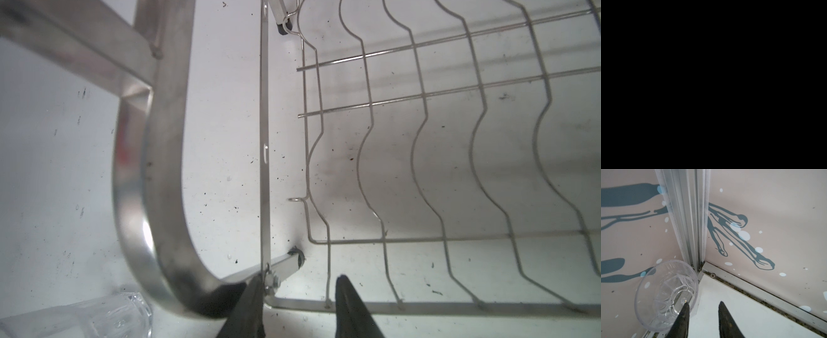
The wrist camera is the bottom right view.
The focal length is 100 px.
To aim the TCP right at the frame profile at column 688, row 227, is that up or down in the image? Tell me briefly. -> Up, in the camera frame.
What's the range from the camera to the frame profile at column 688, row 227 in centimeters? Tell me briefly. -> About 14.7cm from the camera.
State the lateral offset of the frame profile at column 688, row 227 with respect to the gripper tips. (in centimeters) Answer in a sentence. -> It comes to 2.1cm to the left.
